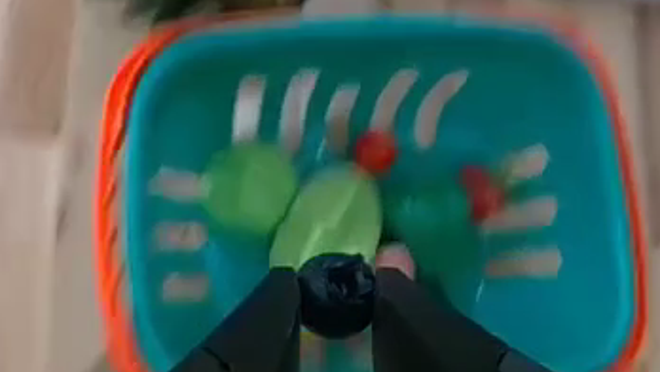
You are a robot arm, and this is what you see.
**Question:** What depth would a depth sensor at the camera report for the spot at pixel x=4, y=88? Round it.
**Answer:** 13 inches

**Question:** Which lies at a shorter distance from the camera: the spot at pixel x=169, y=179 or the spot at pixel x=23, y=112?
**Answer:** the spot at pixel x=169, y=179

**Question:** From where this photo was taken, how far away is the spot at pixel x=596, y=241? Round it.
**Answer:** 12 inches

